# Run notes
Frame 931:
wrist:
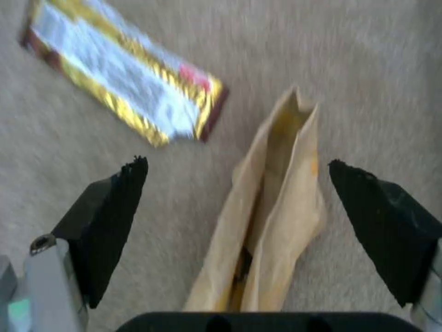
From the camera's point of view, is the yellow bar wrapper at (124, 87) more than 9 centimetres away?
yep

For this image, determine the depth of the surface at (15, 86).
approximately 22.5 centimetres

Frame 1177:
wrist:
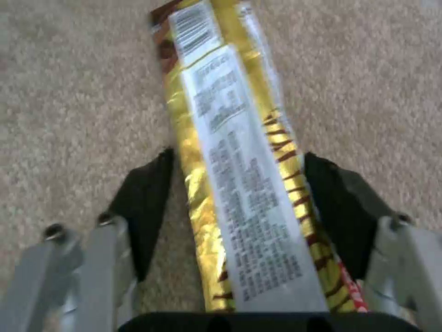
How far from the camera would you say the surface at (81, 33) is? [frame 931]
approximately 22.5 centimetres

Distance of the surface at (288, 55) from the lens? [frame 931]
approximately 23.1 centimetres

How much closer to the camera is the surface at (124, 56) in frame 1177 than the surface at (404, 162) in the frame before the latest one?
6.2 centimetres

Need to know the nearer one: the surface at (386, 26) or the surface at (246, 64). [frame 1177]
the surface at (246, 64)

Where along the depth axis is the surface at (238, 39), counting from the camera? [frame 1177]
approximately 14.7 centimetres

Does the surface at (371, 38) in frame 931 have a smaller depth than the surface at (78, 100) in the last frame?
nope

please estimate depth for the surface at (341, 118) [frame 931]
approximately 22.2 centimetres

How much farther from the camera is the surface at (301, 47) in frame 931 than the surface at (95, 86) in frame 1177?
8.6 centimetres

